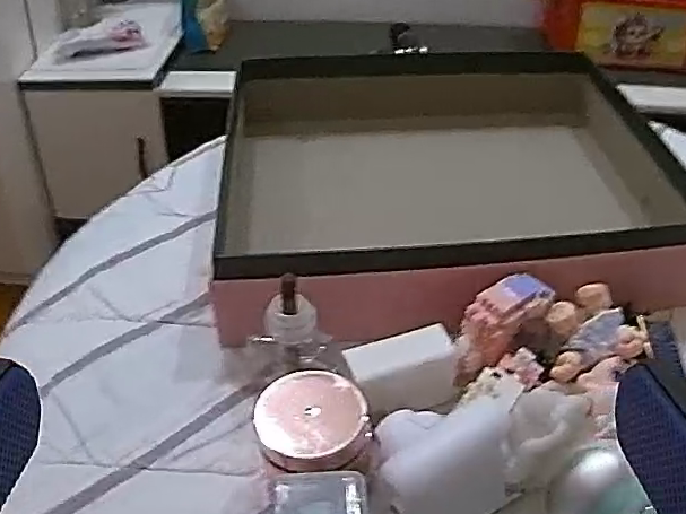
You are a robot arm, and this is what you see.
is the pink round lid at (310, 416) over 2 cm wide
Yes
Find the distance between the box at (654, 33) and the pink round lid at (310, 416).
~131.4 cm
